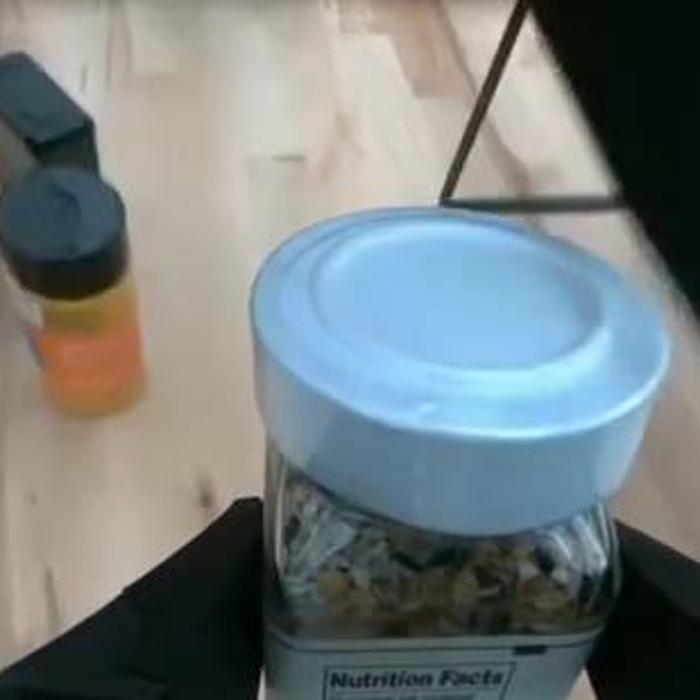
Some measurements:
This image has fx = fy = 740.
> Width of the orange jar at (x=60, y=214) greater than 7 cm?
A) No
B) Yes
A
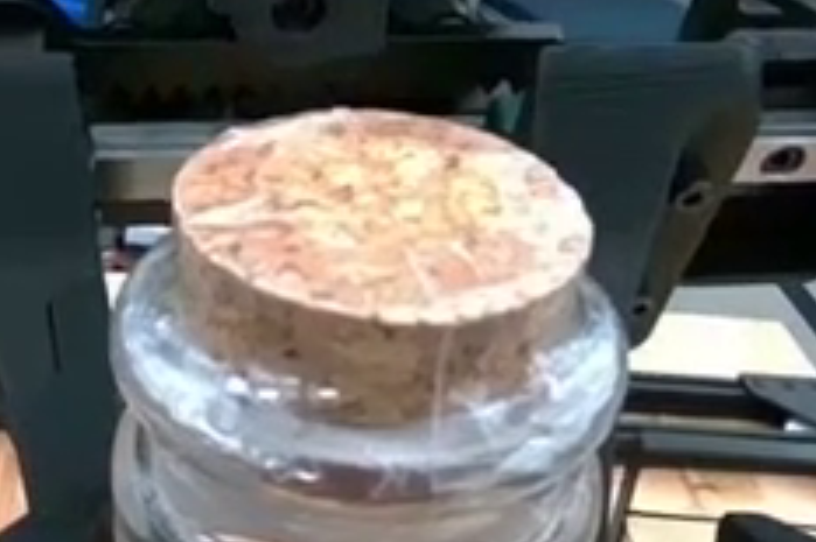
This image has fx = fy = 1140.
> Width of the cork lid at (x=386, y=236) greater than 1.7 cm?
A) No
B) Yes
B
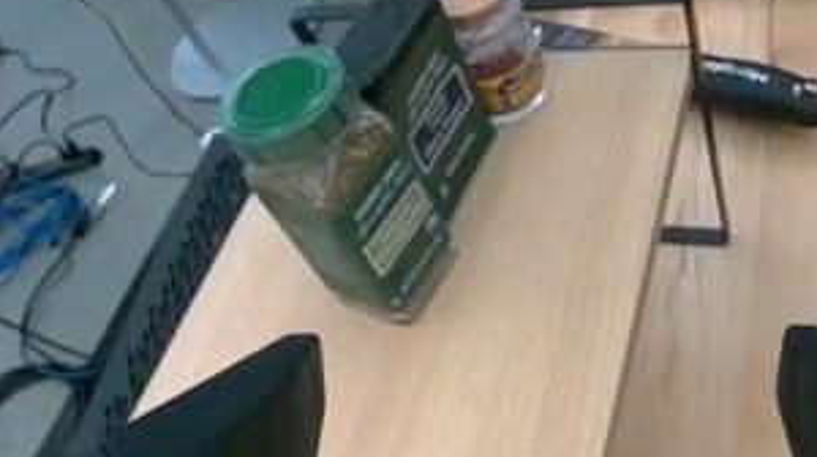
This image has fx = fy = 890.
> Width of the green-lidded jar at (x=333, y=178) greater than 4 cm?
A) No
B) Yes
B
